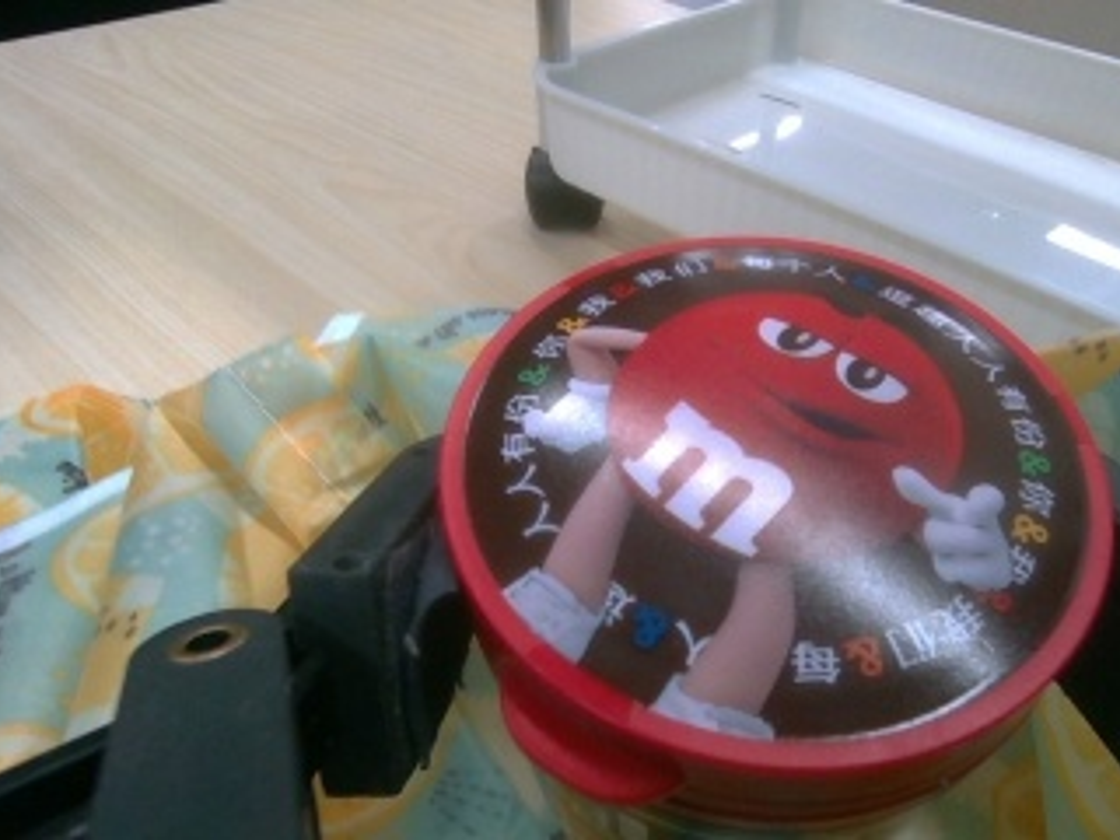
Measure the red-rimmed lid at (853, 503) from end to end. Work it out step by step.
Actual span ≈ 6.4 cm
Edge pixels: (452, 539), (1104, 481)
Apparent span = √((1104 - 452)² + (539 - 481)²) = 655 px
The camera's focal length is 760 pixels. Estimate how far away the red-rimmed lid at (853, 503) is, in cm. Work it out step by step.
Distance from the camera = focal length · actual span / apparent span = 760 · 6.4 / 655 = 7.4 cm
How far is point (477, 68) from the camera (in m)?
0.456
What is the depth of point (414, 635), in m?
0.071
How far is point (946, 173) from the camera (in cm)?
34.1
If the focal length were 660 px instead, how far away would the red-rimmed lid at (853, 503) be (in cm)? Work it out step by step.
Distance from the camera = focal length · actual span / apparent span = 660 · 6.4 / 655 = 6.4 cm
